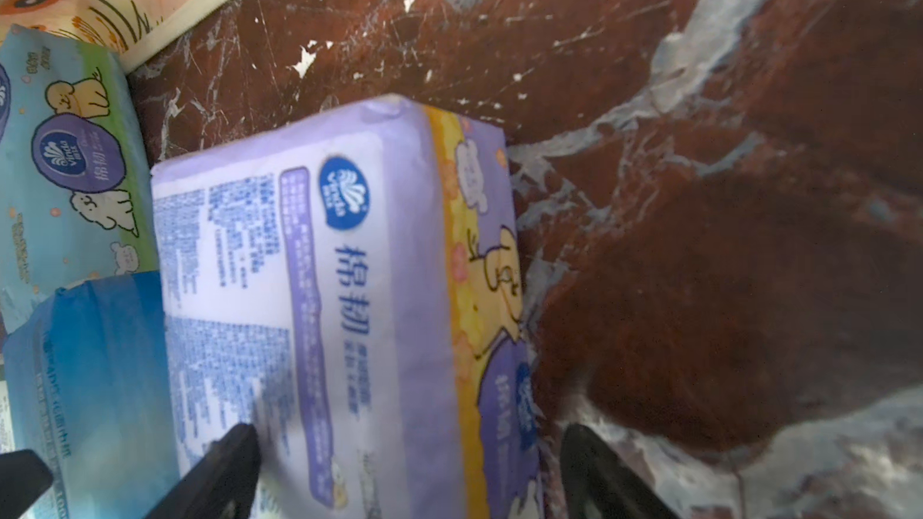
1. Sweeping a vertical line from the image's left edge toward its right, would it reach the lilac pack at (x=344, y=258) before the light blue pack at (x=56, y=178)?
no
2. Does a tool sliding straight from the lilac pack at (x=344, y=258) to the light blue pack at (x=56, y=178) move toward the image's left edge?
yes
